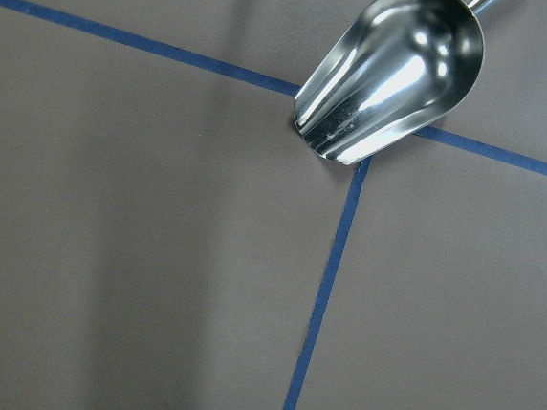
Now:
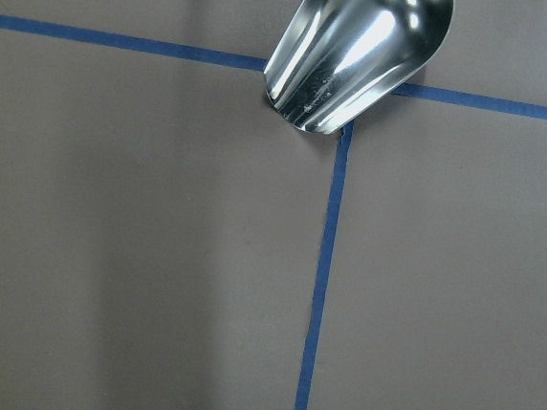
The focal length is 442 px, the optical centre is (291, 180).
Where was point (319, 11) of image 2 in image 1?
[355, 49]
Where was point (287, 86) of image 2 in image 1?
[314, 114]
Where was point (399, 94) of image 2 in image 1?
[418, 135]
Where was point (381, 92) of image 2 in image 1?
[403, 131]
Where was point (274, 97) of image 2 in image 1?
[301, 122]
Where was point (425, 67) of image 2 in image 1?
[445, 113]
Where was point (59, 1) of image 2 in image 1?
[107, 3]
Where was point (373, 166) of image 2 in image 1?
[384, 200]
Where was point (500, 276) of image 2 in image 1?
[491, 321]
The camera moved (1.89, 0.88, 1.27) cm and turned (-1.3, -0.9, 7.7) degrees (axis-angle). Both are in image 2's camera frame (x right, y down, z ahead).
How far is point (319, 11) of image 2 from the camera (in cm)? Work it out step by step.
Same point in image 1: (355, 49)
Lens distortion: small
Without the rotation = (355, 49) rotated by (1.3, 0.9, -7.7) degrees = (344, 30)
Shift in x = 344 − 319 = 25 px
Pixels from centre = 344 − 291 = 53 px
Depth = (focal length × move right − pixels from centre × move ahead) / shift = (442 × 1.89 − 53 × 1.27) / 25 = (835.38 − 67.31) / 25 = 768.07 / 25 = 30.7 cm
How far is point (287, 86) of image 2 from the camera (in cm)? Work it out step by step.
Same point in image 1: (314, 114)
Lens distortion: small
Without the rotation = (314, 114) rotated by (1.3, 0.9, -7.7) degrees = (311, 101)
Shift in x = 311 − 287 = 24 px
Pixels from centre = 311 − 291 = 20 px
Depth = (focal length × move right − pixels from centre × move ahead) / shift = (442 × 1.89 − 20 × 1.27) / 24 = (835.38 − 25.4) / 24 = 809.98 / 24 = 33.7 cm
